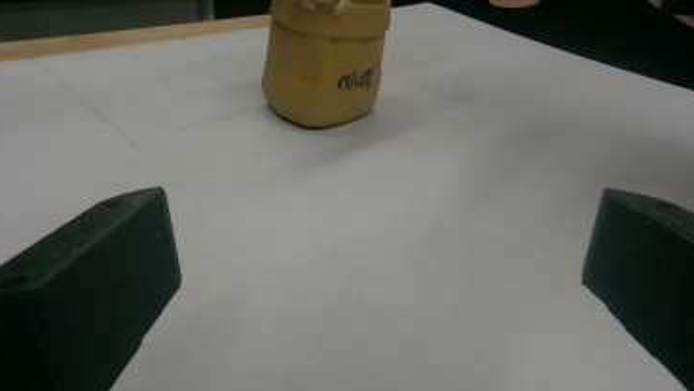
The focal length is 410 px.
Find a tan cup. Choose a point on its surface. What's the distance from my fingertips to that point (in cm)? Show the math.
Where the fingertips would meet: at (378, 210), depth ≈ 10.8 cm
Tan cup: at (323, 73), depth ≈ 25.7 cm
Ahead = object depth - fingertip depth = 25.7 - 10.8 = 14.9 cm
Right of the fingertips ≈ -2.8 cm
Down from the fingertips ≈ -9.2 cm
Distance = sqrt(ahead^2 + right^2 + down^2) = sqrt(14.9^2 + (-2.8)^2 + (-9.2)^2) = 17.7 cm
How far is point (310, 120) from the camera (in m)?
0.275
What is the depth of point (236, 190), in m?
0.220
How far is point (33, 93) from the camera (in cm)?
26.8
